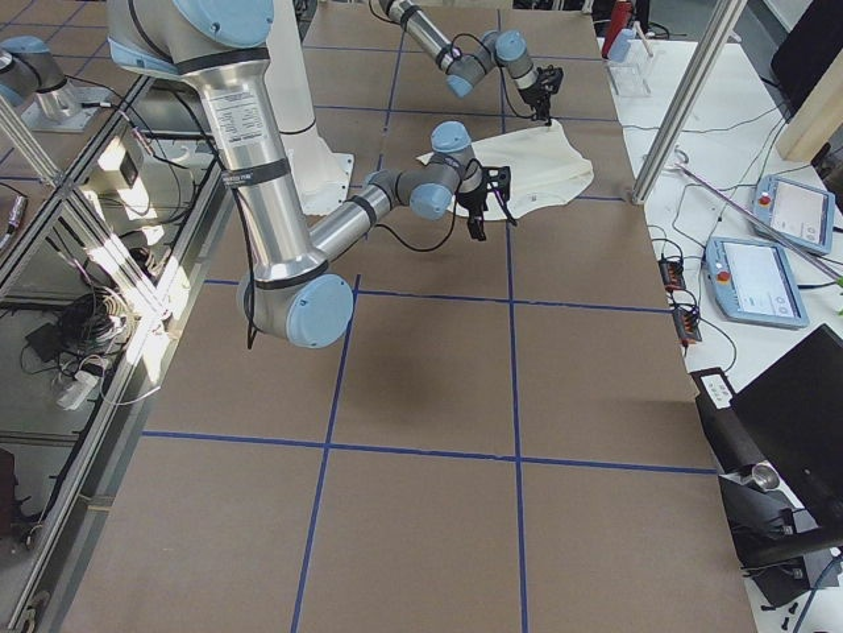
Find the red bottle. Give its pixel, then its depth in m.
(618, 20), 1.978 m
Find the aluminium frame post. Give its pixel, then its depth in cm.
(725, 23), 101.1 cm
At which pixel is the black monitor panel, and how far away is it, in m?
(793, 405), 0.861 m
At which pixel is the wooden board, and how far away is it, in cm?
(818, 120), 159.1 cm
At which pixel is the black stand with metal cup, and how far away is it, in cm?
(784, 557), 95.4 cm
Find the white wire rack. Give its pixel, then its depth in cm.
(630, 75), 200.9 cm
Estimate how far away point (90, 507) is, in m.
1.73
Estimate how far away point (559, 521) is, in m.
0.93
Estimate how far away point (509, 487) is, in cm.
97.5
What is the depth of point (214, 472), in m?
0.99
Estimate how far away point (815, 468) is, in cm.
85.8
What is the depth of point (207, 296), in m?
1.24
